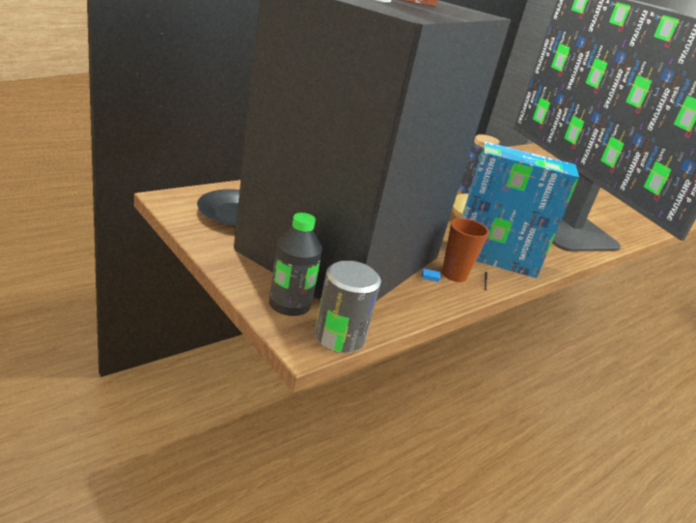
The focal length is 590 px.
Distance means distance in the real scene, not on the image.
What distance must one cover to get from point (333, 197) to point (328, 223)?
42 mm

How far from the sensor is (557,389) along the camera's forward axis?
1847 mm

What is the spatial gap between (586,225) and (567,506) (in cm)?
69.0

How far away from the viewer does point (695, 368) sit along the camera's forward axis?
2.09m

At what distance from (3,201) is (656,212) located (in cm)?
213.9

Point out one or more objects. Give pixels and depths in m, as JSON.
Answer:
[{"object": "monitor", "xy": [628, 110], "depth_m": 1.165}, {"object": "can", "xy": [347, 306], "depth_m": 0.776}, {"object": "box", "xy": [518, 206], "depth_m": 1.056}, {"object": "bottle", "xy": [295, 268], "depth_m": 0.828}]

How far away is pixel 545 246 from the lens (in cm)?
107.9

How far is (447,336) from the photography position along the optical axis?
1972mm

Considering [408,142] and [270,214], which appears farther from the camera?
[270,214]

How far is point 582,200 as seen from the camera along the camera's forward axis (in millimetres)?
1298

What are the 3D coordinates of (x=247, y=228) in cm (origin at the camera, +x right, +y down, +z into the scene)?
(-16.4, -5.3, 96.1)

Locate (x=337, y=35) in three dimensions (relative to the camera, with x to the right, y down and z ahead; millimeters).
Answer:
(-14, -287, 747)

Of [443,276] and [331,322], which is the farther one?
[443,276]

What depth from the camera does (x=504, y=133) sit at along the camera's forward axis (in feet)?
6.44

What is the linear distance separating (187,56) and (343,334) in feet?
2.49

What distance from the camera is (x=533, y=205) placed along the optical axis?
1049 millimetres

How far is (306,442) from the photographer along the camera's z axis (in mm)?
1478
